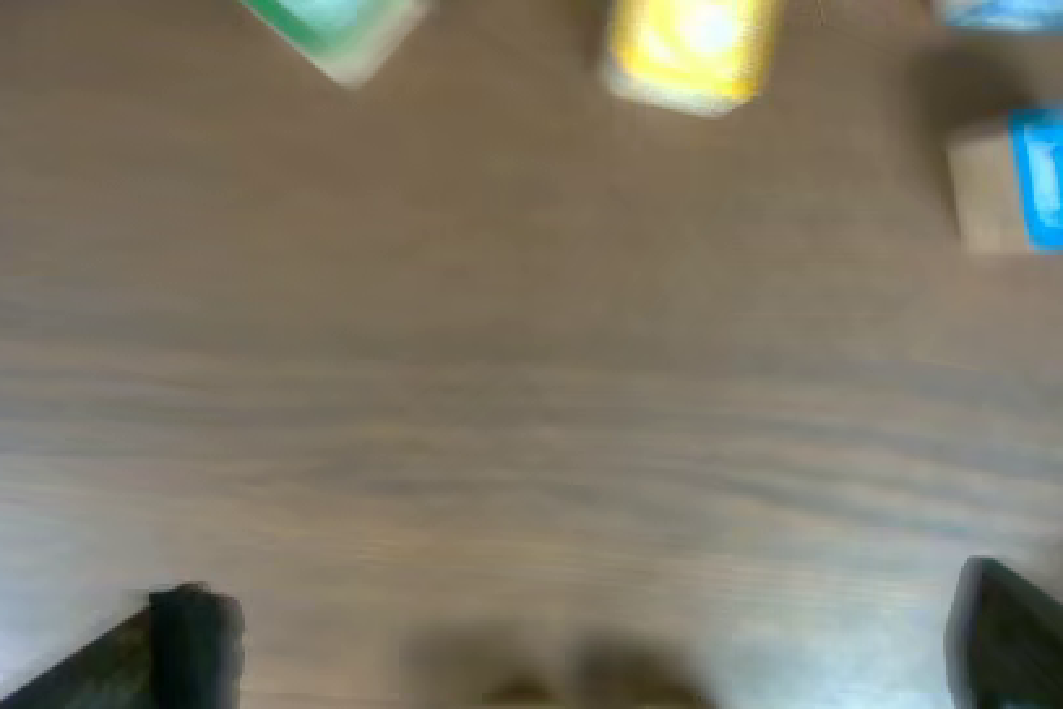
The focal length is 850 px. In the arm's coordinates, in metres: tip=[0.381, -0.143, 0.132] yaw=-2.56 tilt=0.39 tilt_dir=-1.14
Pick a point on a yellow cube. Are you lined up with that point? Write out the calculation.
Yellow cube: pixel (696, 6)
Spot straight below the gripper: (530, 409)
Offset right in the picture ≈ 0.040 m
Offset up in the picture ≈ 0.106 m
Picture right, in the arm's axes = (cos(yaw), sin(yaw)) = (cos(-2.56), sin(-2.56)) = (-0.836, -0.549)
Picture up, in the arm's axes = (-sin(yaw), cos(yaw)) = (0.549, -0.836)
Move = offset right * picture right + offset up * picture up = 0.040 * (-0.836, -0.549) + 0.106 * (0.549, -0.836) = (0.025, -0.111) m
New position = tip + move = (0.381, -0.143) + (0.025, -0.111) = (0.406, -0.254) m
Length of the move = sqrt(0.025^2 + (-0.111)^2) = 0.114 m
Lined up (within 0.02 m)? 0.114 >= 0.02, so no
